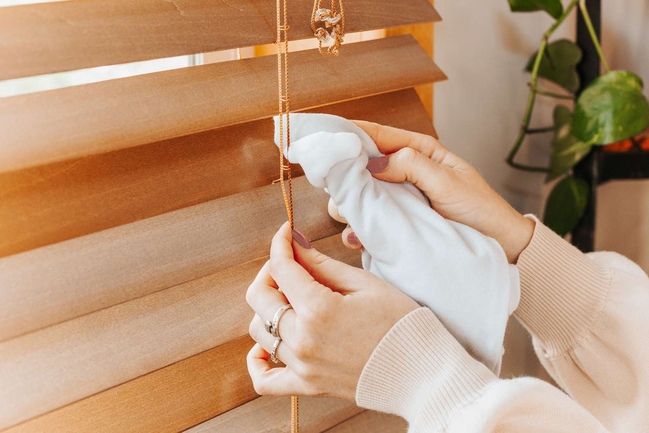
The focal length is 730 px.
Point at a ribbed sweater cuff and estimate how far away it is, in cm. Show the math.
Pixel: (558, 290)
Edges: (536, 217), (567, 350)
Apparent span = √((567 - 536)² + (350 - 217)²) = 137 px
Physical span ≈ 9.5 cm
Depth = focal length · physical span / apparent span = 730 · 9.5 / 137 = 50.6 cm
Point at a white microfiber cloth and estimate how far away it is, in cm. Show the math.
Pixel: (411, 235)
Edges: (290, 115), (504, 331)
Apparent span = √((504 - 290)² + (331 - 115)²) = 304 px
Physical span ≈ 17.0 cm
Depth = focal length · physical span / apparent span = 730 · 17.0 / 304 = 40.8 cm
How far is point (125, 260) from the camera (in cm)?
40.3
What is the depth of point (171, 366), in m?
0.424
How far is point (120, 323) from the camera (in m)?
0.409
